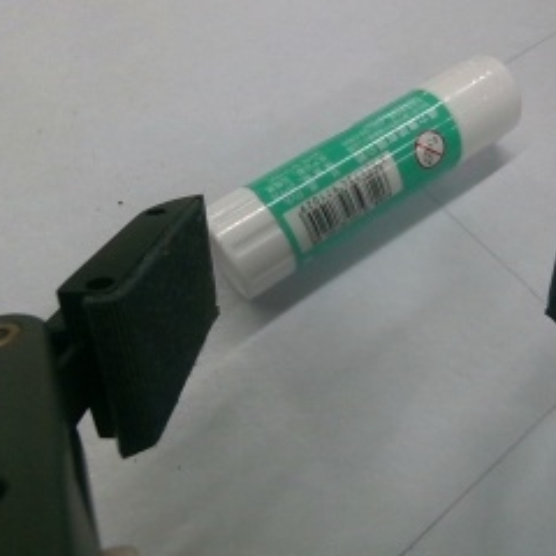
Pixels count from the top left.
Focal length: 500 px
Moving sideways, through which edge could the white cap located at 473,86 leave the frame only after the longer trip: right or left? left
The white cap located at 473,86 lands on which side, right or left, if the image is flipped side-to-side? left
